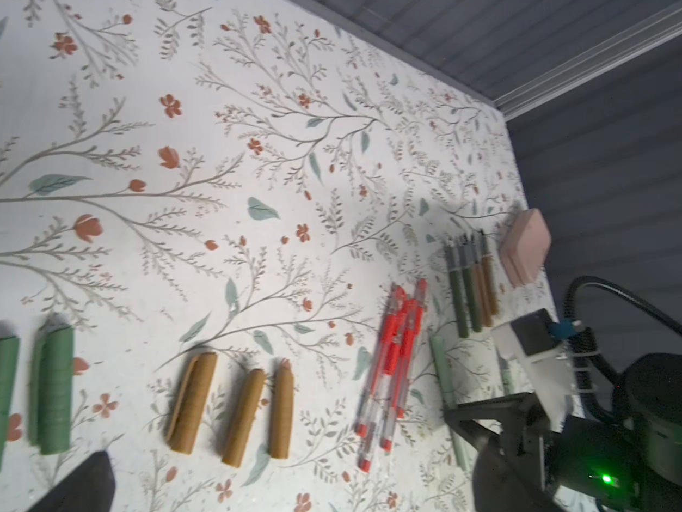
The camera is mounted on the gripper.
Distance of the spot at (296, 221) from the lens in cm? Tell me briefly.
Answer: I'd say 32.3 centimeters.
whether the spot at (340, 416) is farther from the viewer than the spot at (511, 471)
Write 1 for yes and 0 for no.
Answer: 1
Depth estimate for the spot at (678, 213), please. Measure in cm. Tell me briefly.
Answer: About 68.6 centimeters from the camera.
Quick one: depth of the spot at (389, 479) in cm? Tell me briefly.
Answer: 33.6 centimeters.
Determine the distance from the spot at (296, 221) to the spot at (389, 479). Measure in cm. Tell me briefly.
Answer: Roughly 23.0 centimeters in a straight line.
